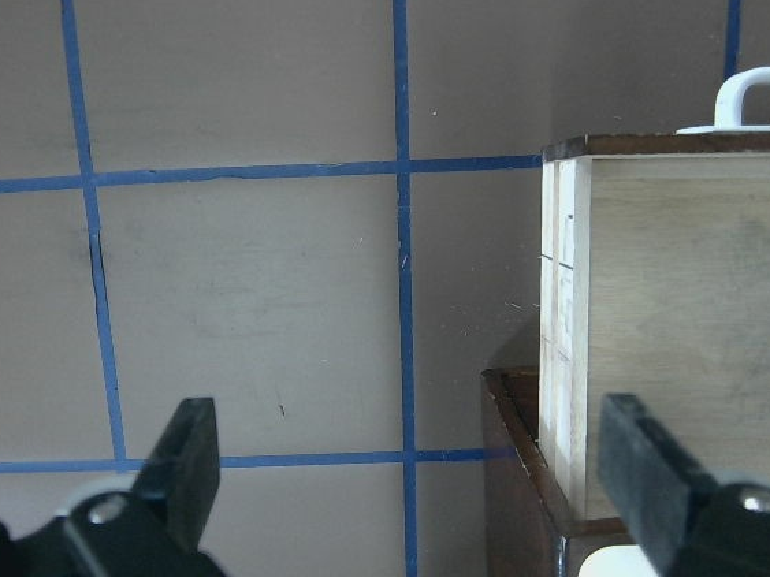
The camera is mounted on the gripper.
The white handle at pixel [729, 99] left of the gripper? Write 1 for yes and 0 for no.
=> 0
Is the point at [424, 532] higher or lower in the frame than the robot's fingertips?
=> lower
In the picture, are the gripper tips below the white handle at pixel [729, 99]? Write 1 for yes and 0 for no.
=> 1
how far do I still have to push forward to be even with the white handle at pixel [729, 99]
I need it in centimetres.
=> 19.2 cm
